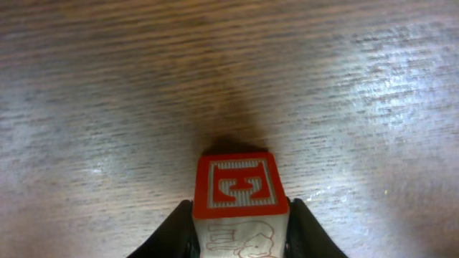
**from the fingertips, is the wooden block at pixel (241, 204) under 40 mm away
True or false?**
True.

